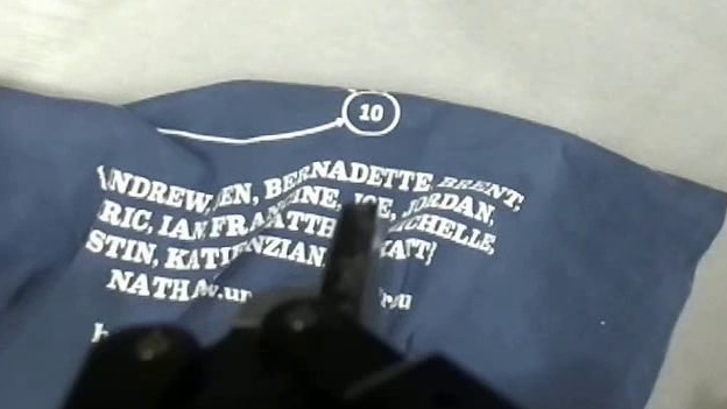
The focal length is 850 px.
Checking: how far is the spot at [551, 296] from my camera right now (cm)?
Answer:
48.2 cm.
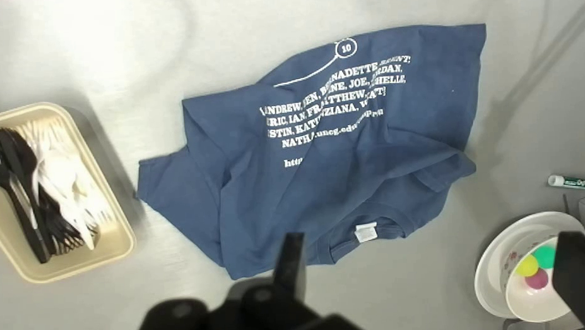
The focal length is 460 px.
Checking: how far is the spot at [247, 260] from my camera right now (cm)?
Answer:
71.0 cm.
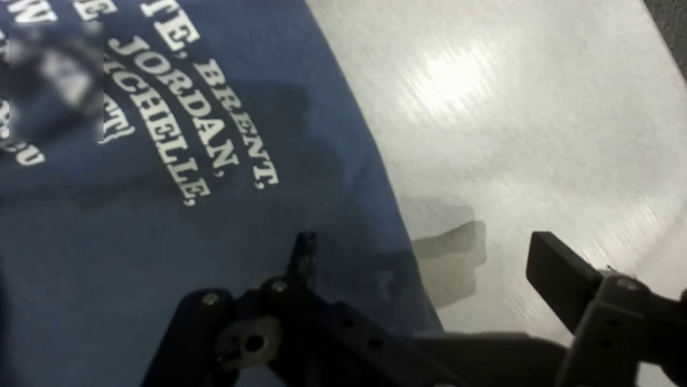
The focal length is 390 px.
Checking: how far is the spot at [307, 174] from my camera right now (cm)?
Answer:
15.6 cm.
